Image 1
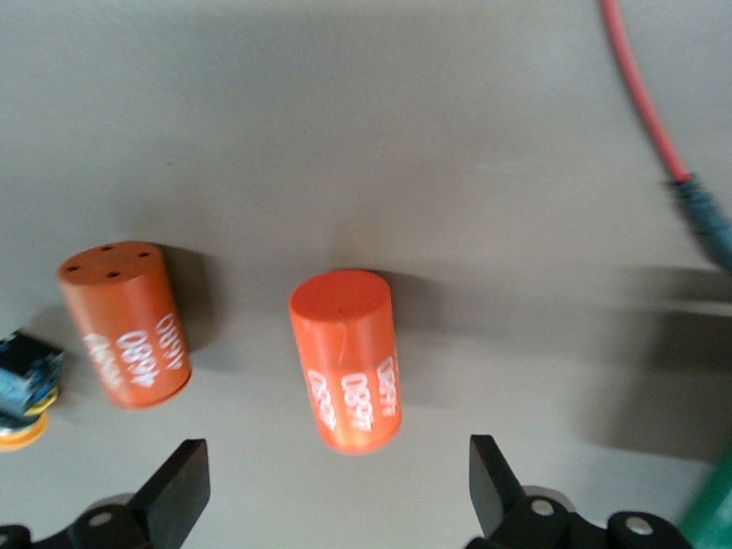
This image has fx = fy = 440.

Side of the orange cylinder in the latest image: left.
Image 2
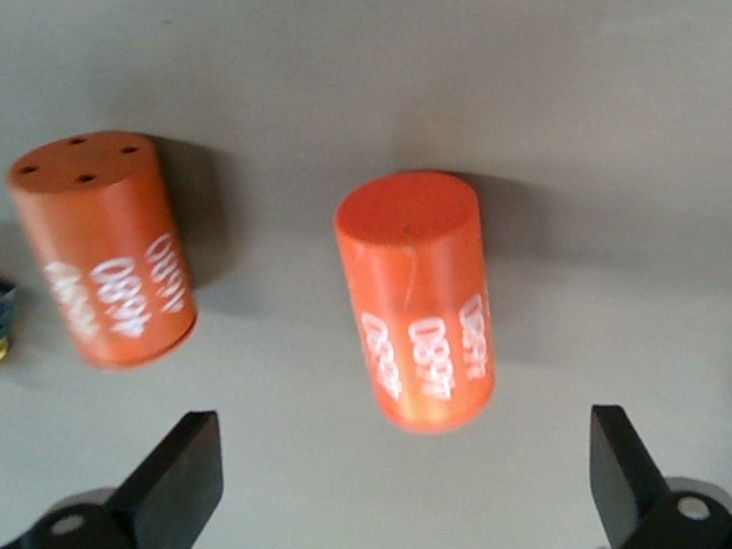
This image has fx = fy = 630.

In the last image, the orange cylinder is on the left.
